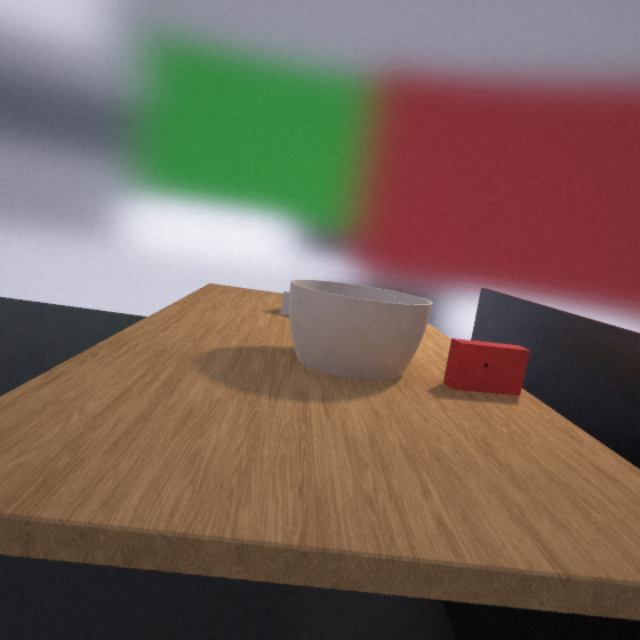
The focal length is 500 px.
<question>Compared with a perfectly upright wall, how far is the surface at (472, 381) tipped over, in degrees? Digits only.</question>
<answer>0</answer>
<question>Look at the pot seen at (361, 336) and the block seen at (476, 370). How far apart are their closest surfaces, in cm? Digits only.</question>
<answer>4.3</answer>
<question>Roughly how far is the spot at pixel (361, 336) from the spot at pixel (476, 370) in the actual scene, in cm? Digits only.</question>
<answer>20.0</answer>
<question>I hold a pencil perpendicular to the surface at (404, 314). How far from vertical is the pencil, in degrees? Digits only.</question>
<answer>87</answer>
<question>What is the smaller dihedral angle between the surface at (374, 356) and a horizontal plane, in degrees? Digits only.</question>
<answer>73</answer>
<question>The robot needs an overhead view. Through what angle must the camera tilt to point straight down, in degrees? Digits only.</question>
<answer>81</answer>
